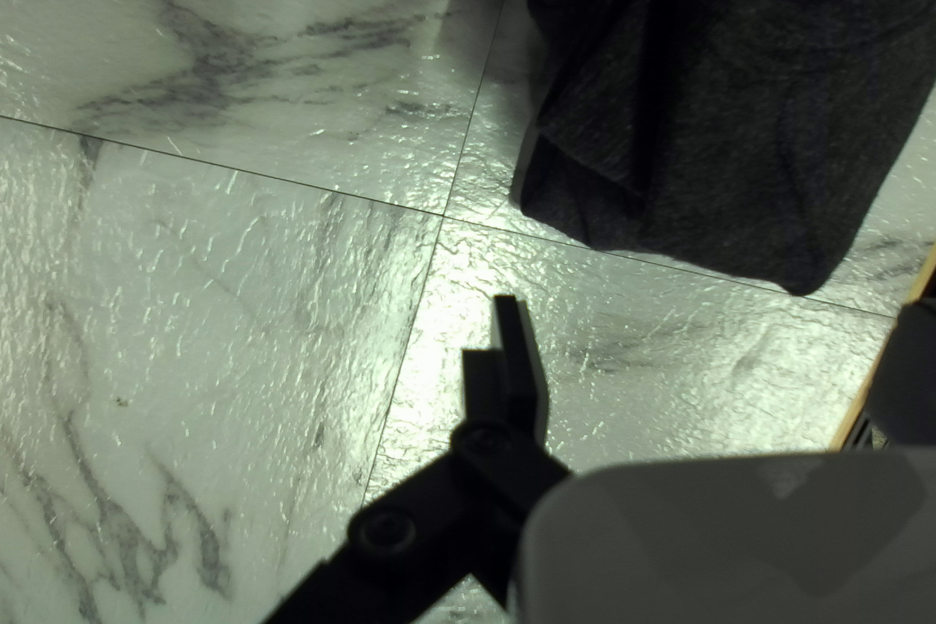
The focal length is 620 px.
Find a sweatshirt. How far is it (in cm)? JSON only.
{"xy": [713, 138], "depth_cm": 21.7}
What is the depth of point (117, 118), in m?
0.21
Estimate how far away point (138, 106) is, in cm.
20.7
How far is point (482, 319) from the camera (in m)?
0.28
